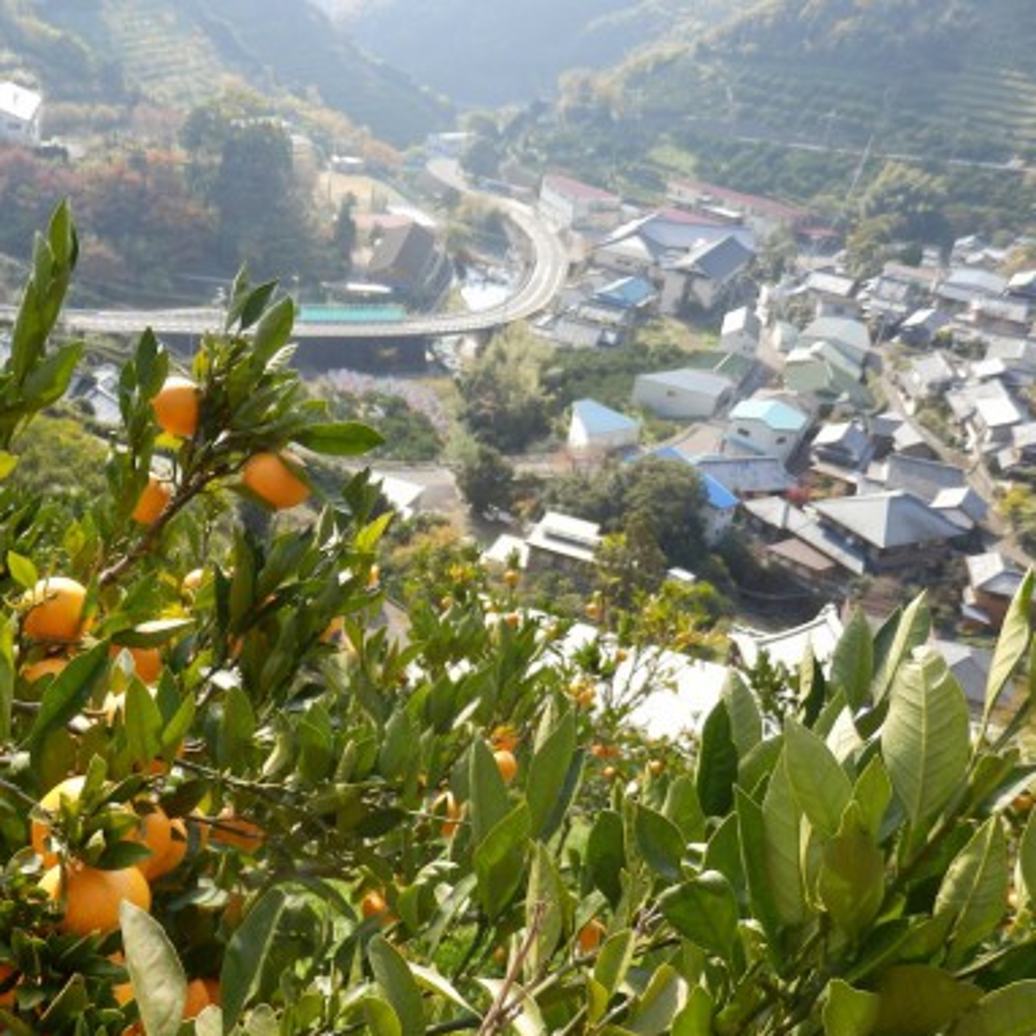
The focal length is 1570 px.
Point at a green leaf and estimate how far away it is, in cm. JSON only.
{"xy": [926, 741], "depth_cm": 78.5}
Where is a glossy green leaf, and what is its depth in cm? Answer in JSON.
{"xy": [153, 980], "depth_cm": 79.5}
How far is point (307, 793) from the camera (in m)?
0.84
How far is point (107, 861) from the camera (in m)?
0.81
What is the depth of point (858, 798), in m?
0.78
